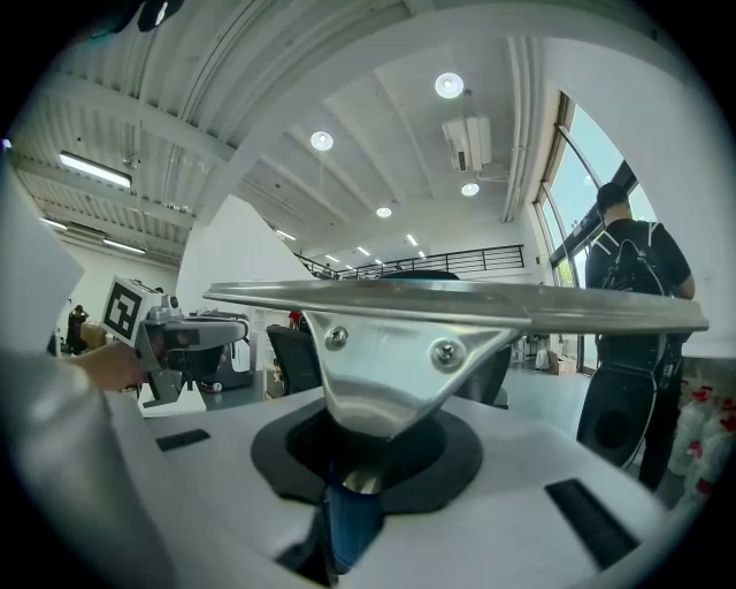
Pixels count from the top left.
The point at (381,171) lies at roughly 15.6 ft from the camera.
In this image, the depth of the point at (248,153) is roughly 3.5 ft.
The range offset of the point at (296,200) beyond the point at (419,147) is 6.3 ft.
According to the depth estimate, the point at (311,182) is 16.9 ft from the camera.
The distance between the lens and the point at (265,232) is 12.2 ft.
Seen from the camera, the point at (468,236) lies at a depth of 17.4 ft.
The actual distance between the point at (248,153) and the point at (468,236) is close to 20.1 ft.
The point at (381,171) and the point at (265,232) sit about 12.7 ft from each other.
